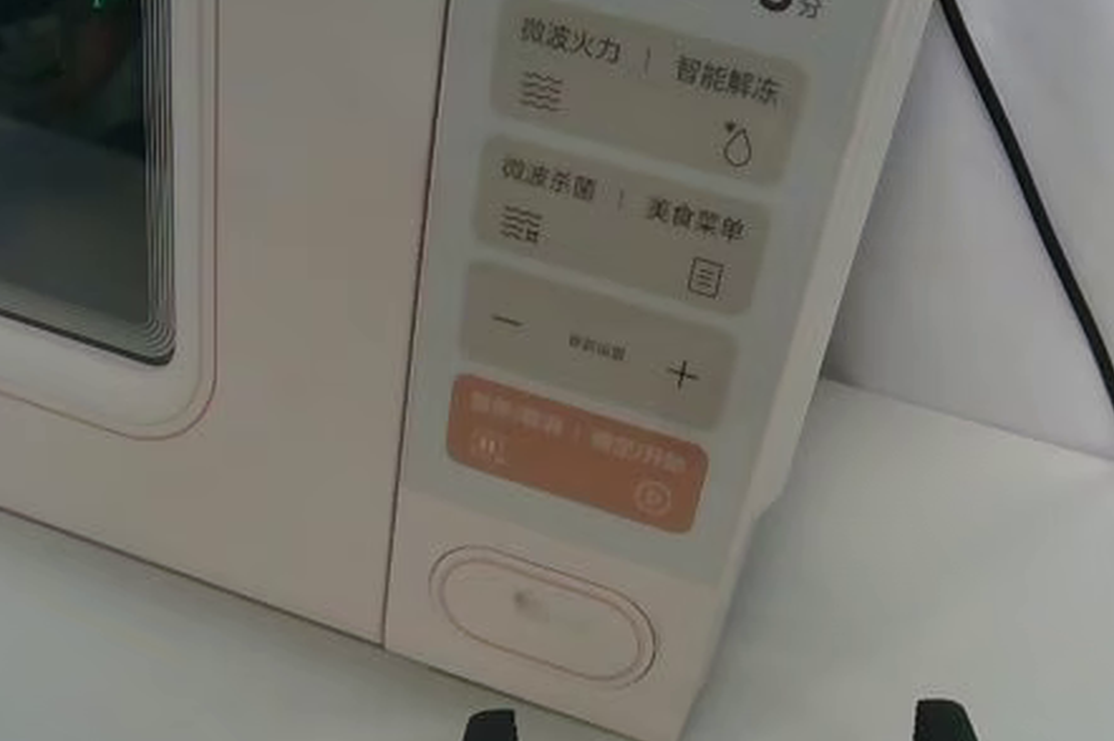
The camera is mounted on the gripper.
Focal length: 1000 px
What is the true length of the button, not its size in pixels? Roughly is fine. 57 millimetres
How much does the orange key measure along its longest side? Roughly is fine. 59 millimetres
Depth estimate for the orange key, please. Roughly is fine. 219 millimetres
